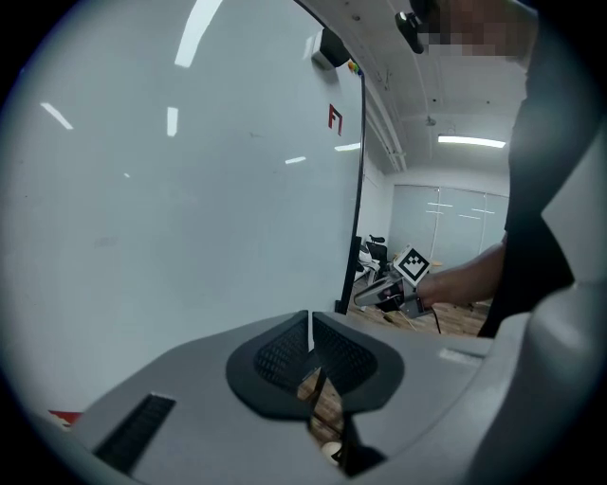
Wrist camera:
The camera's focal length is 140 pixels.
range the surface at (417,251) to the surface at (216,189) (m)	0.37
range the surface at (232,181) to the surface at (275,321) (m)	0.14
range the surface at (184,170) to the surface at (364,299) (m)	0.39
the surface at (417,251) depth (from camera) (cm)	26
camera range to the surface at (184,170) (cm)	10
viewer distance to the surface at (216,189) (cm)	13
